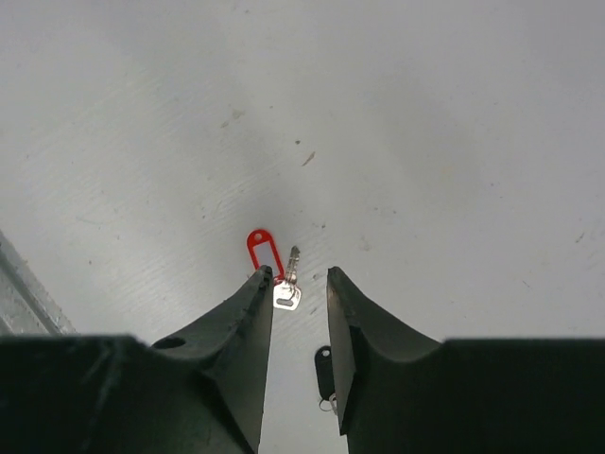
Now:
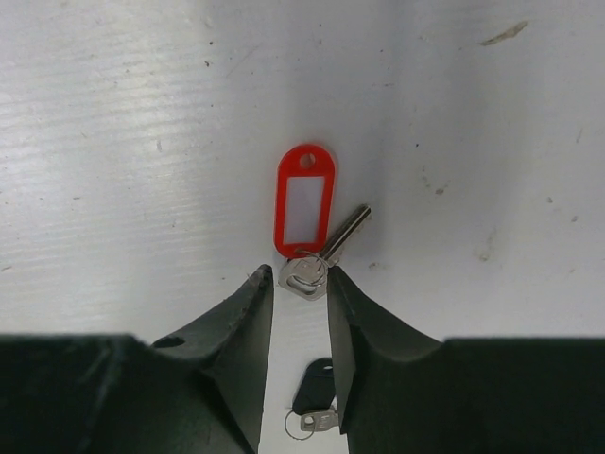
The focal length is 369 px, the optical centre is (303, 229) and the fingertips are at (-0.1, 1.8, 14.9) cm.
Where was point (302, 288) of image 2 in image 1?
[286, 304]
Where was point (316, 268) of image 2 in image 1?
[288, 289]
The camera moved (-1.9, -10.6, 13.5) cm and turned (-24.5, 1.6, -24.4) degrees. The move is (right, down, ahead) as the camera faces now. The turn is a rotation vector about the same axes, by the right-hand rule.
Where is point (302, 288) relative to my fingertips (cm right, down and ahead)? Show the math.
Match in image 1: (286, 304)
Lens distortion: small
Corrected for the turn = (286, 304) rotated by (24.5, -1.6, 24.4) degrees = (280, 132)
Disparity in y = 132 - 288 = -156 px
Pixels from centre = 132 - 229 = -97 px
Depth = (focal length * move down - pixels from centre * move ahead) / disparity = (369 * (-10.6) - (-97) * 13.5) / (-156) = (-3911.4 - (-1309.5)) / (-156) = -2601.9 / (-156) = 16.7 cm
Right of the camera = (x - centre x) * depth / focal length = (302 - 303) * 16.7 / 369 = 0.0 cm
Down from the camera = (y - centre y) * depth / focal length = (288 - 229) * 16.7 / 369 = 2.7 cm
From the fingertips = (right, down, depth) - fingertips = (0.0, 2.7, 16.7) - (-0.1, 1.8, 14.9) = (0.1, 0.9, 1.8) cm
If I closed now, would that point be between the fingertips? no
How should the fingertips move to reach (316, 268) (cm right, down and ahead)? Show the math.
Match in image 1: (288, 289)
Lens distortion: small
Corrected for the turn = (288, 289) rotated by (24.5, -1.6, 24.4) degrees = (287, 119)
Disparity in y = 119 - 268 = -149 px
Pixels from centre = 119 - 229 = -110 px
Depth = (focal length * move down - pixels from centre * move ahead) / disparity = (369 * (-10.6) - (-110) * 13.5) / (-149) = (-3911.4 - (-1485)) / (-149) = -2426.4 / (-149) = 16.3 cm
Right of the camera = (x - centre x) * depth / focal length = (316 - 303) * 16.3 / 369 = 0.6 cm
Down from the camera = (y - centre y) * depth / focal length = (268 - 229) * 16.3 / 369 = 1.7 cm
From the fingertips = (right, down, depth) - fingertips = (0.6, 1.7, 16.3) - (-0.1, 1.8, 14.9) = (0.7, -0.1, 1.4) cm
If I closed now, would that point be between the fingertips? maybe
